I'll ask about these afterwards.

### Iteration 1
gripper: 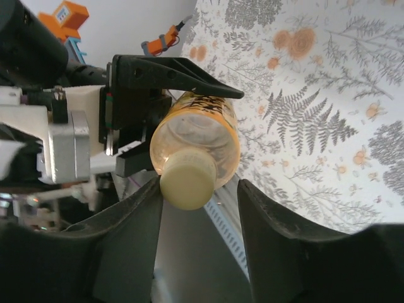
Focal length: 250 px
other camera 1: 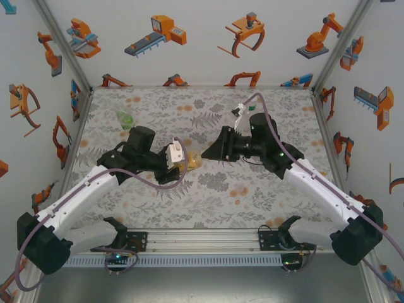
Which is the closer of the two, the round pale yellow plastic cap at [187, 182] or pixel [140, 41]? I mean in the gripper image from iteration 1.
The round pale yellow plastic cap at [187, 182]
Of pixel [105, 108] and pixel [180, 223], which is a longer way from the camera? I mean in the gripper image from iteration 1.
Pixel [180, 223]

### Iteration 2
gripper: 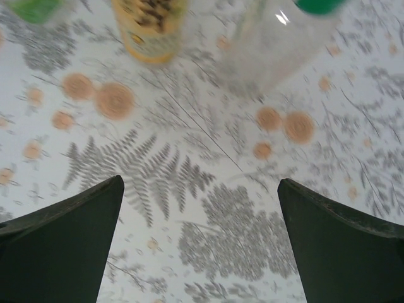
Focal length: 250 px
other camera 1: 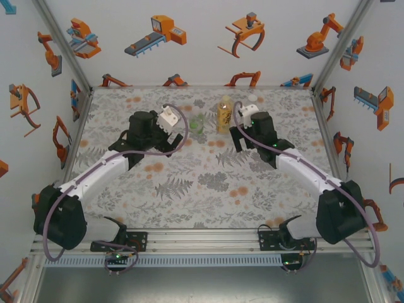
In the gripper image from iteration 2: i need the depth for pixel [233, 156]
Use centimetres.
Around 29 cm
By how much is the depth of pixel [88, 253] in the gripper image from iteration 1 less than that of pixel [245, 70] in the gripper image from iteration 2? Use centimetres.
24 cm
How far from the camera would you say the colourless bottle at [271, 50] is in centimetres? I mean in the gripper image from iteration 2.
Around 30 cm
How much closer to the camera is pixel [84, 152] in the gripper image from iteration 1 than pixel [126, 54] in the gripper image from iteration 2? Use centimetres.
11 cm
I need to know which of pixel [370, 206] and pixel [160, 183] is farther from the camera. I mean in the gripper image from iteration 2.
Pixel [370, 206]
